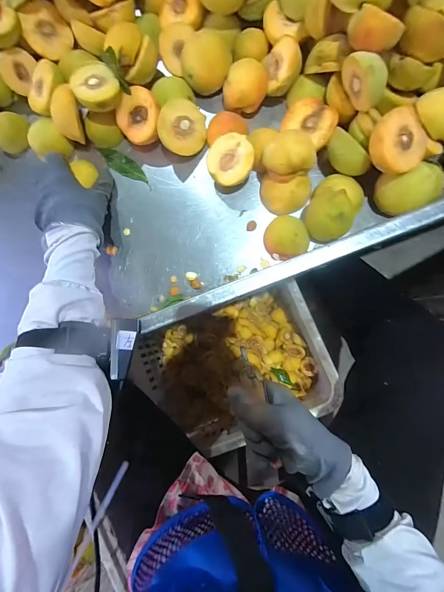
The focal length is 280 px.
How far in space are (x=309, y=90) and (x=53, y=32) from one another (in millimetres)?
393

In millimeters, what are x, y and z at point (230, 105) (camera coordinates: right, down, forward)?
(12, -267, 389)

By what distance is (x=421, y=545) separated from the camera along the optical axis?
0.253 m

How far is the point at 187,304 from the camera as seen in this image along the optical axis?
1.127 feet

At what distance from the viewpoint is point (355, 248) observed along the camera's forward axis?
32.4 centimetres

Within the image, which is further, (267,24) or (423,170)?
(267,24)

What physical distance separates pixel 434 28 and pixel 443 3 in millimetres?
23

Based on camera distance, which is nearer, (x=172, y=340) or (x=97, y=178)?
(x=97, y=178)

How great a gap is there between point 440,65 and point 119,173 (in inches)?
17.26

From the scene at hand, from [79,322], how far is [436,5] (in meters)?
0.499

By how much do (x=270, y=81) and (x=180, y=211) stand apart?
0.208m

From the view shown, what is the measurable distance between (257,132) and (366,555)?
0.479m

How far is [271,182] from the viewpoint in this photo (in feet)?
1.193

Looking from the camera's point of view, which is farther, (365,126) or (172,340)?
(172,340)

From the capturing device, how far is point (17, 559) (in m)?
0.163

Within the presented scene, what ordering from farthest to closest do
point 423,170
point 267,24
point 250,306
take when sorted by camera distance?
point 250,306
point 267,24
point 423,170

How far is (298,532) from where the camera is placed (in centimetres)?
34.3

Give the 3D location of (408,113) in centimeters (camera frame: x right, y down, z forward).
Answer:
(20.1, -19.6, 29.9)

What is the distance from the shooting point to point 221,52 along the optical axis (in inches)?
14.68

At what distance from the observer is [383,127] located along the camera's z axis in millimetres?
293

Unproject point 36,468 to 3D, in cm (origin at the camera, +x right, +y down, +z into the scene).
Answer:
(-13.1, 12.2, 19.7)

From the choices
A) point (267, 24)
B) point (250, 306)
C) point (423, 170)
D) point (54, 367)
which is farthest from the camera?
point (250, 306)

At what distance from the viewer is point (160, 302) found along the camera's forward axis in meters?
0.401
